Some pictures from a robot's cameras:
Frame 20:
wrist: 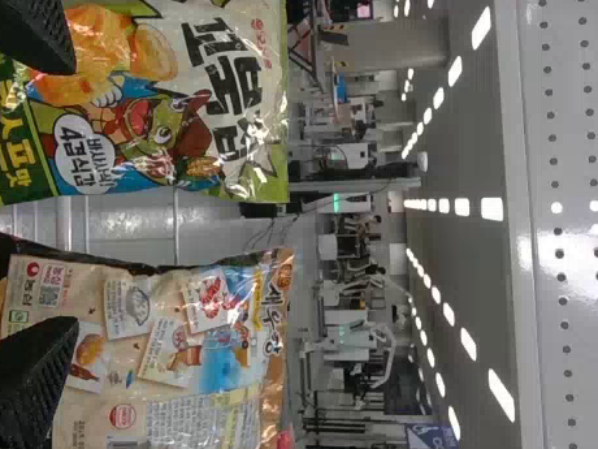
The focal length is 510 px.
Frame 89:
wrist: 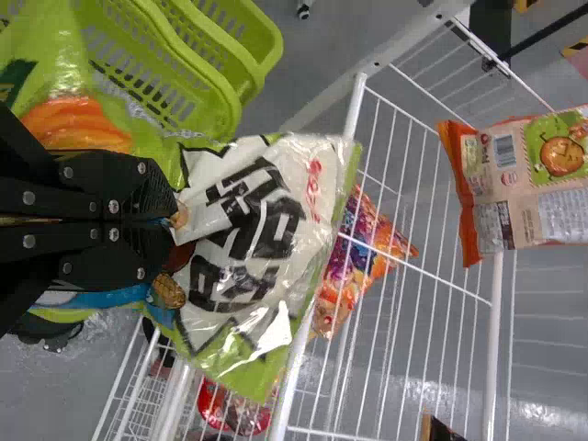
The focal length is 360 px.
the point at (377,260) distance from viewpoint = 0.550 m
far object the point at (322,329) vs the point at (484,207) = the point at (322,329)
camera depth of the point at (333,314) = 0.503 m
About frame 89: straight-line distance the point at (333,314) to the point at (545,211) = 0.283 m
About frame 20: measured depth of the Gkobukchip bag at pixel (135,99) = 0.322 m
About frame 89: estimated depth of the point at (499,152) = 0.365 m
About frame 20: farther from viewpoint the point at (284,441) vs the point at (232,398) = the point at (284,441)
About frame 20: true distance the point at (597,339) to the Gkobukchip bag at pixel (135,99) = 0.345 m
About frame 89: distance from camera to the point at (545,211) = 0.342 m
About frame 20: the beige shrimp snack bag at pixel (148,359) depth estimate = 0.312 m
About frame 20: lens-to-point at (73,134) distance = 0.309 m
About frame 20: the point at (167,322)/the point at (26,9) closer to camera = the point at (26,9)
